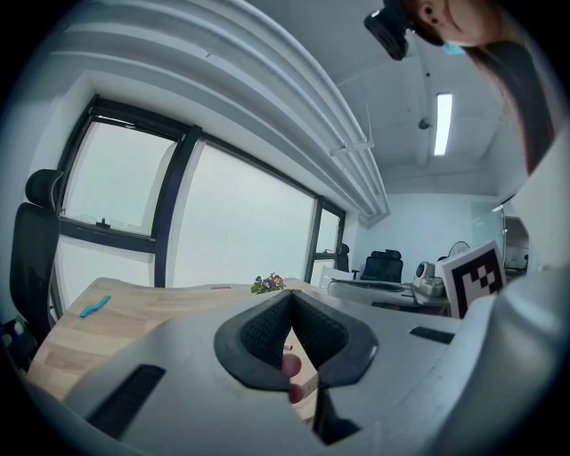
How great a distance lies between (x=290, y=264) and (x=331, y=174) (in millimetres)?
1248

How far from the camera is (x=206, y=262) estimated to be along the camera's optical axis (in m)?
0.970

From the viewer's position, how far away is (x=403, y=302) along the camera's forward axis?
89mm

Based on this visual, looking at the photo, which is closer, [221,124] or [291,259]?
[221,124]

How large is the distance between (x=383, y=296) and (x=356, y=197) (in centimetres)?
240.3

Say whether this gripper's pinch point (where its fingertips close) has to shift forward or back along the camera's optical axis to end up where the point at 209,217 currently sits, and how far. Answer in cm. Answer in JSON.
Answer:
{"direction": "forward", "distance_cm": 86.7}

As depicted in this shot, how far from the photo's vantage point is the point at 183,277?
0.842 metres

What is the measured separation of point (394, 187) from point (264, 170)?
3171 mm

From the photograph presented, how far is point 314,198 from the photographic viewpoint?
6.140 feet

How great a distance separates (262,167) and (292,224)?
0.744 metres

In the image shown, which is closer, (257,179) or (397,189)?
(257,179)

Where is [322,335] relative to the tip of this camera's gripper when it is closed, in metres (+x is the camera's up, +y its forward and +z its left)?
(-0.008, -0.047, -0.012)

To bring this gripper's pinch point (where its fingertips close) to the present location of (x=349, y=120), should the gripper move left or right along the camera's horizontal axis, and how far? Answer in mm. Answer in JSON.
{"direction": "right", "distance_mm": 438}

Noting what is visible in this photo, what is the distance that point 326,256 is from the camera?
2133 millimetres

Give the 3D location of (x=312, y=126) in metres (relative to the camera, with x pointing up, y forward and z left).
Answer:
(0.785, 0.895, -0.191)

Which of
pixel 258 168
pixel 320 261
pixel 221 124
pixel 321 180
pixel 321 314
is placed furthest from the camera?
pixel 320 261

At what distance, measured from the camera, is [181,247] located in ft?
2.746

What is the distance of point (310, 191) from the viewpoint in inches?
68.44

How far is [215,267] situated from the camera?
1025mm

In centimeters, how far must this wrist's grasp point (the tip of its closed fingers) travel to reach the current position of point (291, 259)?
159.1

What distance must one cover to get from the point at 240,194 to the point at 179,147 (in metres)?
0.608

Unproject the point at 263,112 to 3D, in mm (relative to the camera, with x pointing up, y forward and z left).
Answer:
(875, 839, 187)

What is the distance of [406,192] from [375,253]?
5.418ft

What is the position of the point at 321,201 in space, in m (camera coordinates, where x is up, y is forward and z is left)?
(0.359, 1.891, -0.497)

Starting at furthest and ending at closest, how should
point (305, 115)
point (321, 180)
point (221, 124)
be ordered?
point (321, 180) > point (305, 115) > point (221, 124)

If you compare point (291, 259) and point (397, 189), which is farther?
point (397, 189)

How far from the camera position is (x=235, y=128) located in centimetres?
77.6
